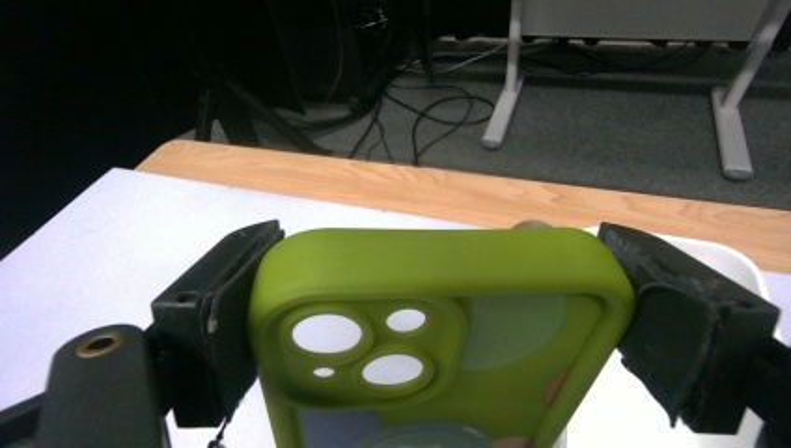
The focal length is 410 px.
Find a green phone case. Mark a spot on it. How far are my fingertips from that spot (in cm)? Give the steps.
Where the fingertips would meet: pixel (426, 246), depth ~ 11.2 cm
Green phone case: pixel (435, 335), depth ~ 7.6 cm
Ahead = object depth - fingertip depth = 7.6 - 11.2 = -3.6 cm
Right of the fingertips ~ -0.1 cm
Down from the fingertips ~ 1.4 cm
Distance = sqrt(ahead**2 + right**2 + down**2) = sqrt((-3.6)**2 + (-0.1)**2 + 1.4**2) = 3.9 cm
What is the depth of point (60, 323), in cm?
37.5
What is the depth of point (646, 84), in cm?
162.4
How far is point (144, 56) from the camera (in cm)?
128.9
